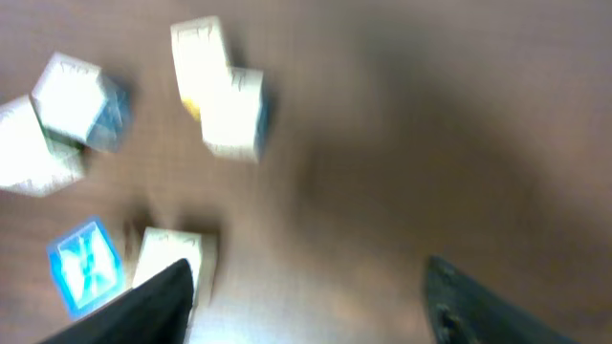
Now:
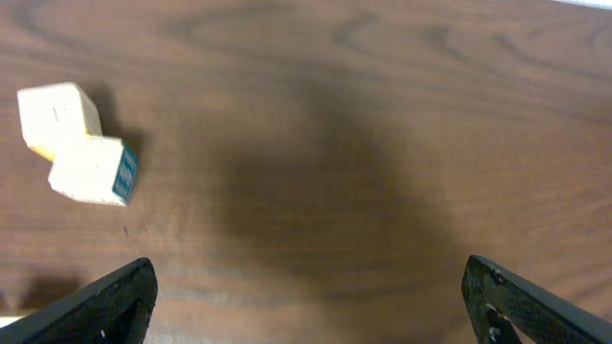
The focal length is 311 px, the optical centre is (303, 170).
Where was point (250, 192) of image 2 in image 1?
[372, 149]
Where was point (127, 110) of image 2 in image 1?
[255, 67]
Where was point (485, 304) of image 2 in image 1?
on the gripper
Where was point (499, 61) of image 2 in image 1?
out of view
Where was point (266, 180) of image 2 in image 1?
[388, 137]
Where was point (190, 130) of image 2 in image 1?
[313, 86]
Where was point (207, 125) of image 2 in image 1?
[329, 81]
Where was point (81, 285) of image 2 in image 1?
[222, 224]
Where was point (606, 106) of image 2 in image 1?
out of view
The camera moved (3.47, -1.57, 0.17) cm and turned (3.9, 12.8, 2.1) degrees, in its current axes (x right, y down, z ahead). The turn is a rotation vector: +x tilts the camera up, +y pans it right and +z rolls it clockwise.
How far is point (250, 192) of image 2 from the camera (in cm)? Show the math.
Same point in image 1: (372, 149)
Lens distortion: small
Corrected for the turn = (372, 149) rotated by (-3.9, -12.8, -2.1) degrees = (301, 169)
Shift in x = 301 − 250 = 51 px
Pixels from centre = 301 − 303 = -2 px
Depth = (focal length × move right − pixels from centre × move ahead) ÷ shift = (311 × 3.47 − (-2) × 0.17) ÷ 51 = (1079.17 − (-0.34)) ÷ 51 = 1079.51 ÷ 51 = 21.2 cm
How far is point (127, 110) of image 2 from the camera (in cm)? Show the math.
Same point in image 1: (255, 67)
Lens distortion: small
Corrected for the turn = (255, 67) rotated by (-3.9, -12.8, -2.1) degrees = (178, 88)
Shift in x = 178 − 127 = 51 px
Pixels from centre = 178 − 303 = -125 px
Depth = (focal length × move right − pixels from centre × move ahead) ÷ shift = (311 × 3.47 − (-125) × 0.17) ÷ 51 = (1079.17 − (-21.25)) ÷ 51 = 1100.42 ÷ 51 = 21.6 cm
